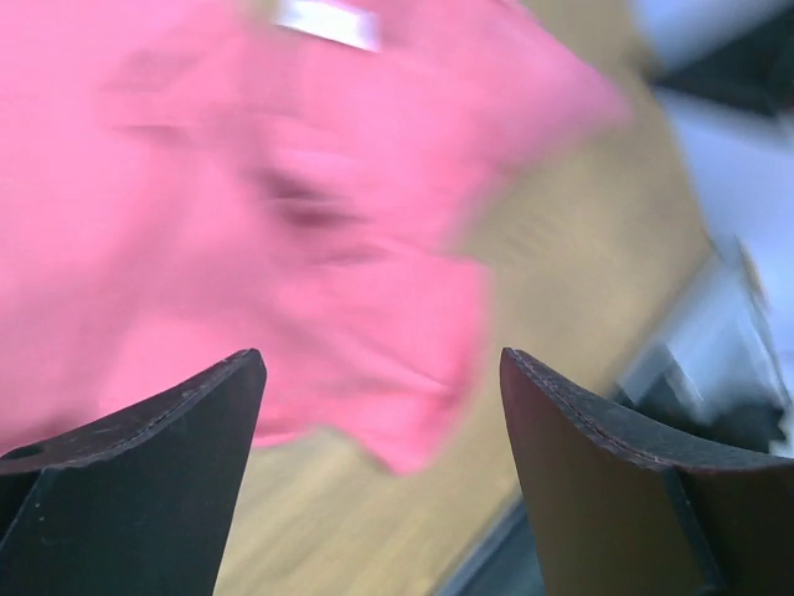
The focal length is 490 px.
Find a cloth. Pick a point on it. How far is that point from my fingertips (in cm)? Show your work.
Where the fingertips would meet: at (381, 358), depth: about 14.9 cm
Cloth: at (227, 183), depth: about 30.7 cm
Forward = object depth - fingertip depth = 30.7 - 14.9 = 15.8 cm
Right of the fingertips: about -10.4 cm
Down from the fingertips: about -9.3 cm
Distance = sqrt(forward^2 + right^2 + down^2) = sqrt(15.8^2 + (-10.4)^2 + (-9.3)^2) = 21.1 cm
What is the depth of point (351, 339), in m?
0.352
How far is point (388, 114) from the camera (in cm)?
36.8
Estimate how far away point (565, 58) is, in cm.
47.1
